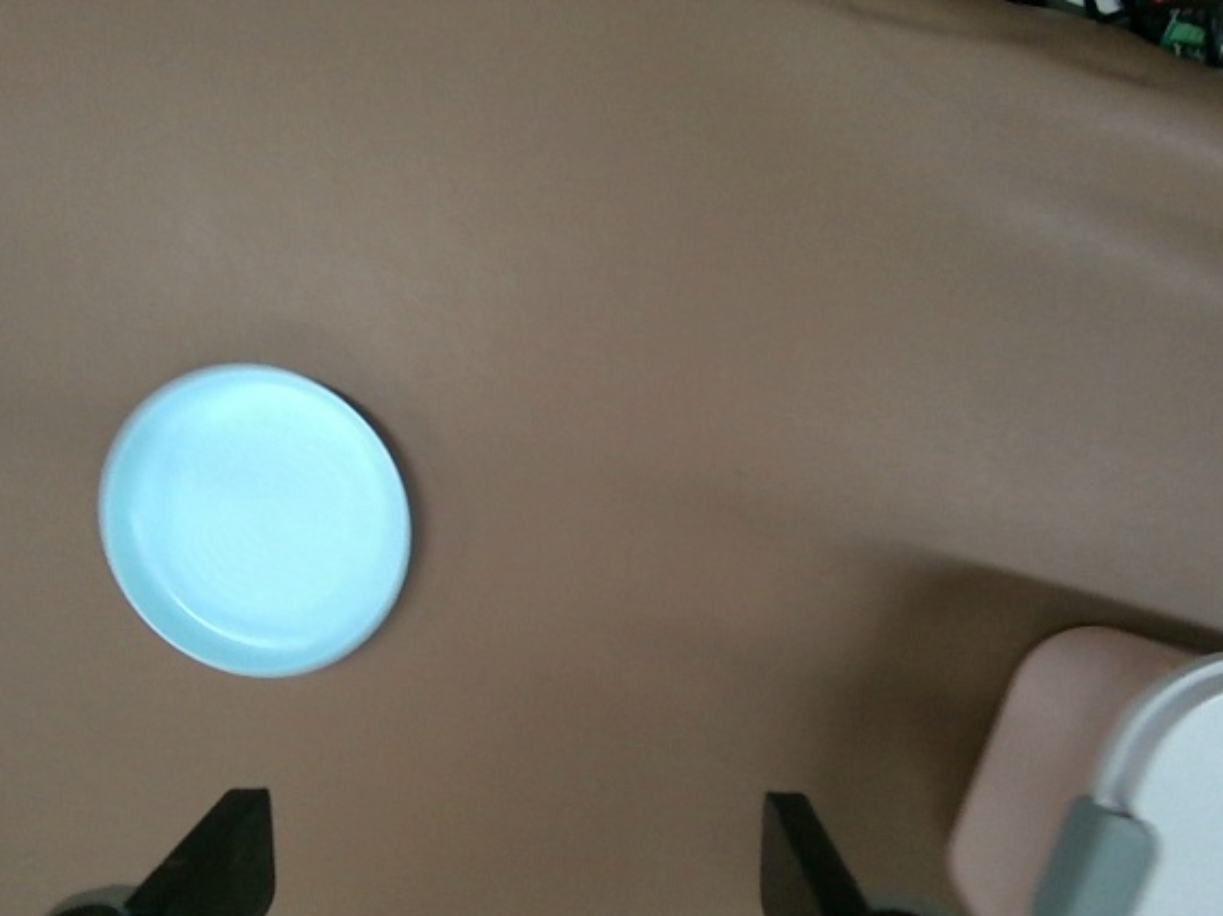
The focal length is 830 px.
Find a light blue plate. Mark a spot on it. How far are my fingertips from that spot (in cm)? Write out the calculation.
Where the fingertips would meet: pixel (516, 838), depth ≈ 16.4 cm
Light blue plate: pixel (254, 505), depth ≈ 50.2 cm
Ahead = object depth - fingertip depth = 50.2 - 16.4 = 33.8 cm
Right of the fingertips ≈ -18.0 cm
Down from the fingertips ≈ -7.4 cm
Distance = √(ahead² + right² + down²) = √(33.8² + (-18.0)² + (-7.4)²) = 39.0 cm
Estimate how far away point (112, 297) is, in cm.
49.2
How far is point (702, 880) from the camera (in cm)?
53.9
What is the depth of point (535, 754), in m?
0.53
